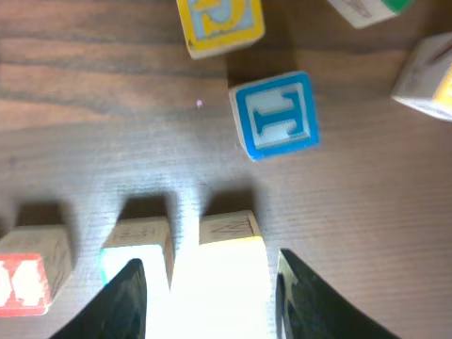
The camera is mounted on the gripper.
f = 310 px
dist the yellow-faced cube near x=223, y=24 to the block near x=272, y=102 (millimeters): 35
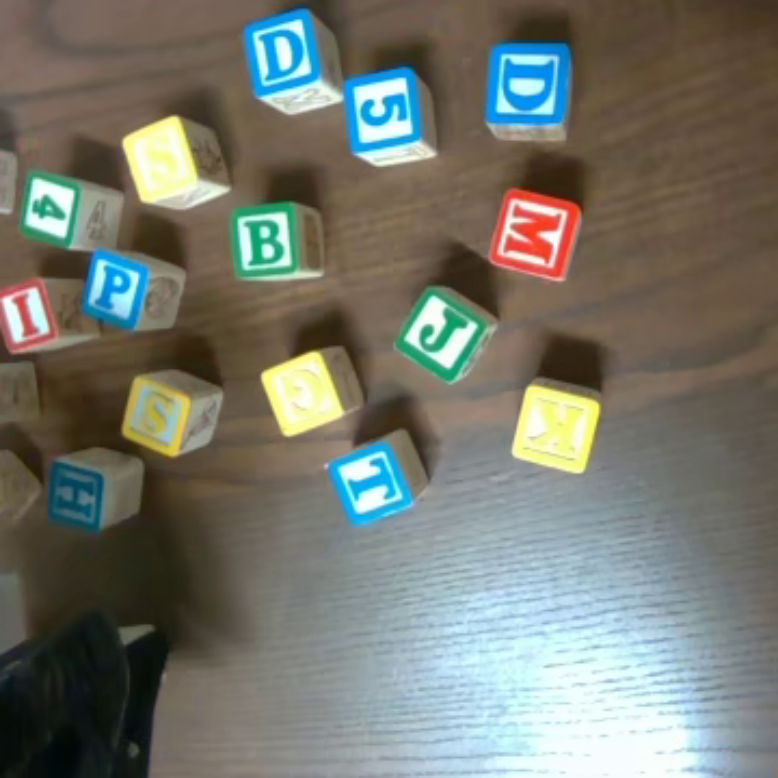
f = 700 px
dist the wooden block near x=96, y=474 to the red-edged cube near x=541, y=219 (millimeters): 236
